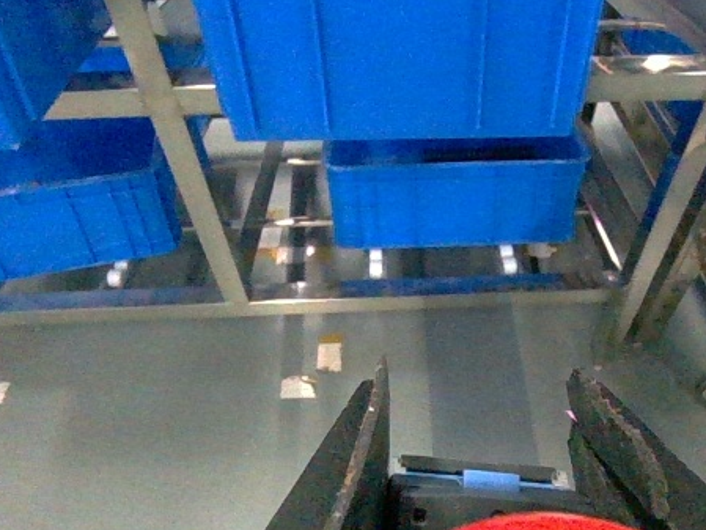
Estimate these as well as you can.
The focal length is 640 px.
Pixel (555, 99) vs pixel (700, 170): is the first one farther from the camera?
Nope.
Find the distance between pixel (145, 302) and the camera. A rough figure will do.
Around 105 centimetres.
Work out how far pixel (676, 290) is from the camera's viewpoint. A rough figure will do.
Around 106 centimetres.
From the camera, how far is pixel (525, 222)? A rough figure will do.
Around 104 centimetres.
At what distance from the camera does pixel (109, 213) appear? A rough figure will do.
Around 105 centimetres.
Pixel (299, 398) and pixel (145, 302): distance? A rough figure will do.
Around 34 centimetres.
